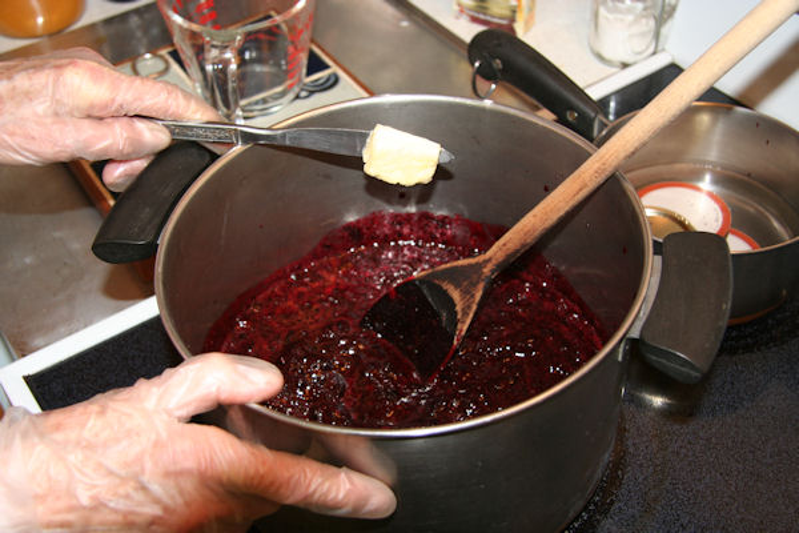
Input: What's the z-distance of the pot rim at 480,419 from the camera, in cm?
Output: 47.7
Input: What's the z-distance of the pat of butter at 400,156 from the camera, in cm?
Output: 61.6
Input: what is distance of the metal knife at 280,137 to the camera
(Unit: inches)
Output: 24.4
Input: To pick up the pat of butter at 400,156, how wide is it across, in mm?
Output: 29
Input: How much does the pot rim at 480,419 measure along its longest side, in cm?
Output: 22.3
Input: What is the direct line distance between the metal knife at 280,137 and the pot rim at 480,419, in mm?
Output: 223
